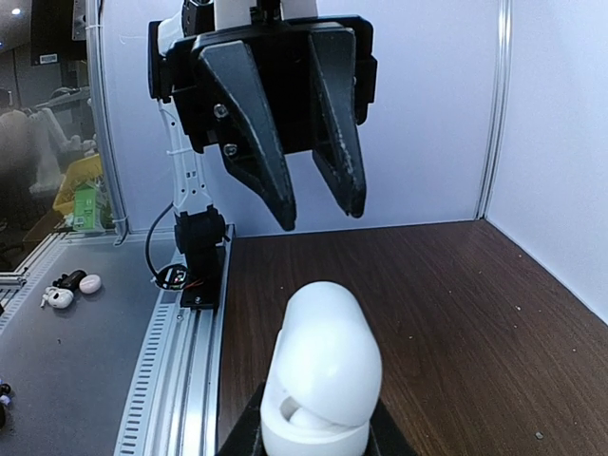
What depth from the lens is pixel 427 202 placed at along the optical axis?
0.850 metres

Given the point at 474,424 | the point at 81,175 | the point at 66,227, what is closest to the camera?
the point at 474,424

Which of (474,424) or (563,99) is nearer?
(474,424)

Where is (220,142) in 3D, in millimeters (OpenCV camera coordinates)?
(-42, -40, 147)

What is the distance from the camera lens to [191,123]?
0.485 ft

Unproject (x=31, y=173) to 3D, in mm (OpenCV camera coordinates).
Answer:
(-1162, -221, 994)

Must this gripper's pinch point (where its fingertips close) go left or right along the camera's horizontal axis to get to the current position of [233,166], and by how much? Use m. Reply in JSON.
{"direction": "left", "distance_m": 0.036}

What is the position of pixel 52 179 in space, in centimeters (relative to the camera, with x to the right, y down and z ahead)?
(-104.6, -19.2, 102.2)

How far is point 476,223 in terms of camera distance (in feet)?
2.671

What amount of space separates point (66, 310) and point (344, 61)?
0.644 metres

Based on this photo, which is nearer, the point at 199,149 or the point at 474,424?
the point at 199,149

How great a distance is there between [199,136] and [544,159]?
2.584 ft

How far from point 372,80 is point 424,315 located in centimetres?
44.9

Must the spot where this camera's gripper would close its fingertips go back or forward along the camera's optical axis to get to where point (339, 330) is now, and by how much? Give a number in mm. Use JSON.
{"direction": "back", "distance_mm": 18}

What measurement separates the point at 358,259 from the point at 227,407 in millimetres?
406

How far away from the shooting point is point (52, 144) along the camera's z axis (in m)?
0.984

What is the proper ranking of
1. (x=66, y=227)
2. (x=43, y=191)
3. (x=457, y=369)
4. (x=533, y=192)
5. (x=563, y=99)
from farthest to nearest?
(x=43, y=191) → (x=66, y=227) → (x=533, y=192) → (x=563, y=99) → (x=457, y=369)

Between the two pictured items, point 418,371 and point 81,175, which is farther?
point 81,175

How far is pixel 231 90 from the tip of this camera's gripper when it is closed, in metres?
0.107

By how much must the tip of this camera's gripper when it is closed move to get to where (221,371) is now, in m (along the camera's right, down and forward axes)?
(-0.122, 0.148, 0.313)

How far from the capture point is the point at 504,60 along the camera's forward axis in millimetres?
684

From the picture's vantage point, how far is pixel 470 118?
0.762 metres

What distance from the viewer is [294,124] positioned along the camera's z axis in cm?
15.7

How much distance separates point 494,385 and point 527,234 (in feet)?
1.630

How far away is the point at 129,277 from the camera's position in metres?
0.590

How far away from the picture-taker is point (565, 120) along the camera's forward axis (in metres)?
0.540

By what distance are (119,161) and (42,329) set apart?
427 millimetres
